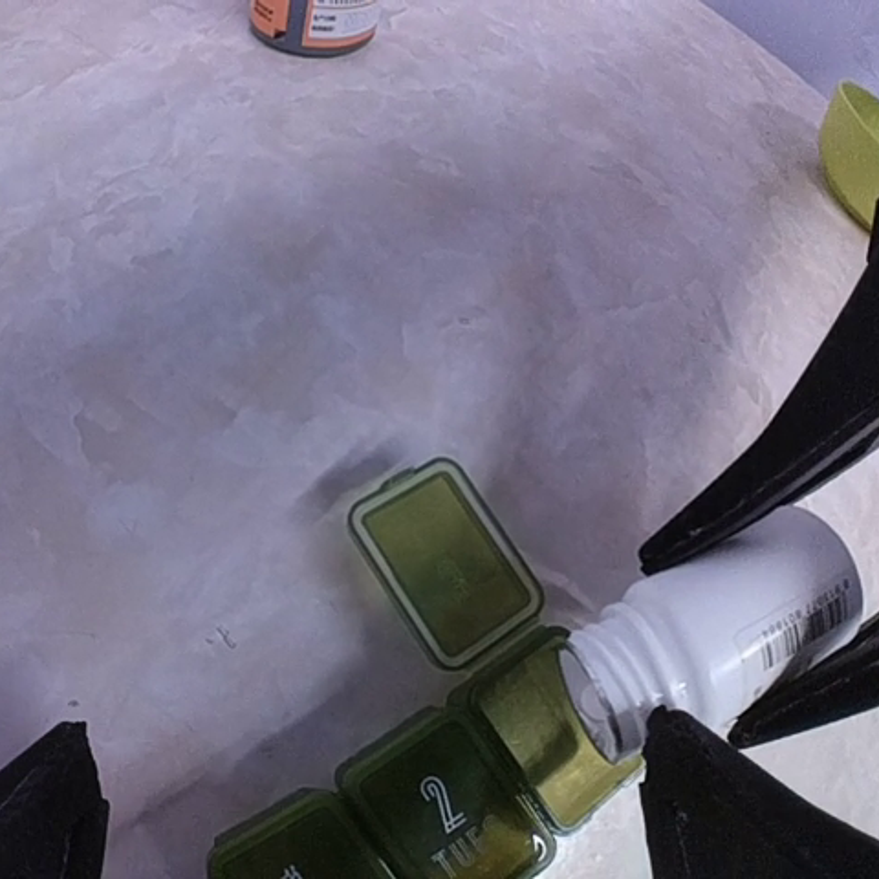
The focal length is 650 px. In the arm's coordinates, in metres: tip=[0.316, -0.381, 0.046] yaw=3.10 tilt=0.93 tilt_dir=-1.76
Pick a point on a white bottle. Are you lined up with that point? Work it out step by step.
White bottle: pixel (746, 623)
Going straight down, the gripper lands at: (354, 758)
Gap right in the image ~ 0.059 m
Gap up in the image ~ 0.016 m
Image right, in the arm's axes = (cos(yaw), sin(yaw)) = (cos(3.10), sin(3.10)) = (-0.999, 0.042)
Image up, in the arm's axes = (-sin(yaw), cos(yaw)) = (-0.042, -0.999)
Move = gap right * image right + gap up * image up = 0.059 * (-0.999, 0.042) + 0.016 * (-0.042, -0.999) = (-0.060, -0.014) m
Goal = tip + move = (0.316, -0.381) + (-0.060, -0.014) = (0.256, -0.395) m
Distance to move = sqrt((-0.060)**2 + (-0.014)**2) = 0.062 m
Lined up (within 0.02 m)? 0.062 >= 0.02, so no
